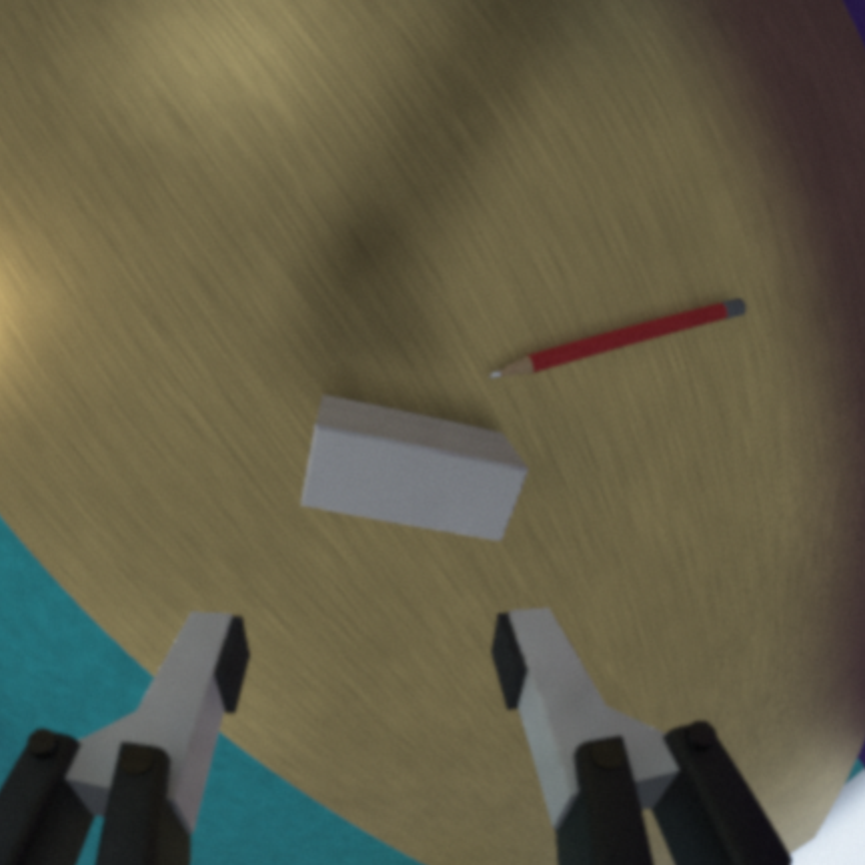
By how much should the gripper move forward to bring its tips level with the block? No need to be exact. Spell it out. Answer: Seven centimetres.
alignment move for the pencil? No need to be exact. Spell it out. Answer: Right by nine centimetres / up by four centimetres.
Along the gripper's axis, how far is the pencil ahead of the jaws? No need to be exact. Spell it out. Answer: Ten centimetres.
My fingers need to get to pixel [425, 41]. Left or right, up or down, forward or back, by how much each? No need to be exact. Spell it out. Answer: Right by two centimetres / up by fourteen centimetres / forward by ten centimetres.
